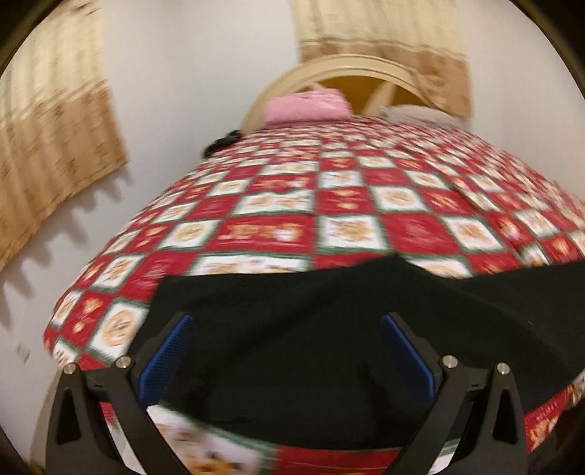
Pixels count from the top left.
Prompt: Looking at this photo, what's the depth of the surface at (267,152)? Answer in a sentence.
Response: That's 74.7 cm.

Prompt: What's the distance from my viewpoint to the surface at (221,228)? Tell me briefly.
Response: About 34.4 cm.

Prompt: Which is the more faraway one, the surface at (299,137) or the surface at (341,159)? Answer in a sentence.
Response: The surface at (299,137) is more distant.

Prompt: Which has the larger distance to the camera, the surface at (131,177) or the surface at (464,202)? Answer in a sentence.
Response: The surface at (131,177) lies farther out.

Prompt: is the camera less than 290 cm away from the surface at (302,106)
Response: yes

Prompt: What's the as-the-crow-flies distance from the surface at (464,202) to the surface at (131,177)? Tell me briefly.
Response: Close to 167.1 cm.

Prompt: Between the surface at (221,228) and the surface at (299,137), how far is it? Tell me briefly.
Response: Roughly 74.2 cm in a straight line.

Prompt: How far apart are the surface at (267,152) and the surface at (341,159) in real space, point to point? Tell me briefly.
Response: About 31.8 cm.

